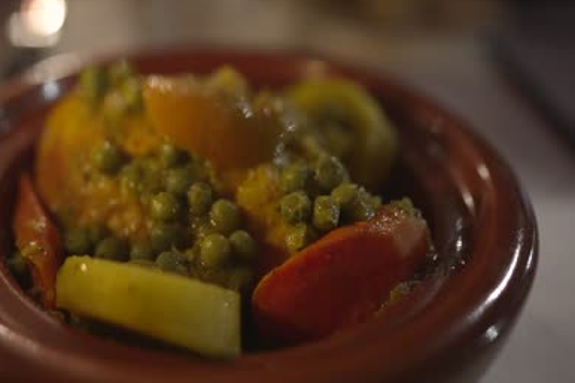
<question>Estimate the yellow squash piece at (154, 304)'s real width, not how big it looks in the image.
(A) 3.5 centimeters
(B) 1.8 centimeters</question>
<answer>(B)</answer>
<question>The orange carrot piece at (338, 277) or the steamed food at (215, 209) bigger?
(A) the steamed food
(B) the orange carrot piece</question>
<answer>(A)</answer>
<question>Compute the norm of the vector from the steamed food at (215, 209) to the yellow squash piece at (154, 304).
(A) 10.3 centimeters
(B) 4.9 centimeters
(C) 44.9 centimeters
(D) 21.5 centimeters</question>
<answer>(B)</answer>
